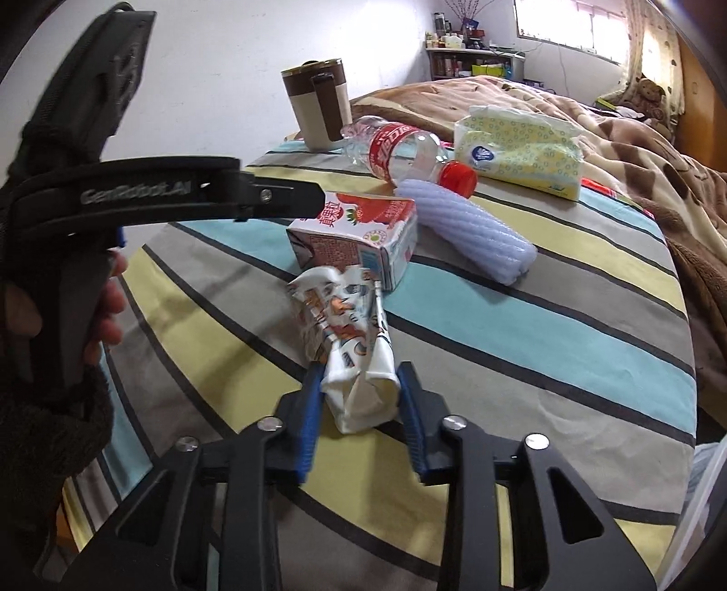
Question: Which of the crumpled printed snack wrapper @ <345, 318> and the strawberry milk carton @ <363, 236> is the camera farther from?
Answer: The strawberry milk carton, by depth.

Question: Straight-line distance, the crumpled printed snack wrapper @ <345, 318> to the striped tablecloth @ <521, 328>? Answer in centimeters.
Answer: It comes to 9.7 centimeters.

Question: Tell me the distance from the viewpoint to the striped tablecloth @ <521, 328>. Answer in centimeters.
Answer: 13.5 centimeters, roughly.

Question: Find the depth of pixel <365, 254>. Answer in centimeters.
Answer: Somewhere near 15.2 centimeters.

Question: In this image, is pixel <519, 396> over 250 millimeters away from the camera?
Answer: No.

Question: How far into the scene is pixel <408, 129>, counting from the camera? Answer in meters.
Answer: Approximately 0.205 meters.

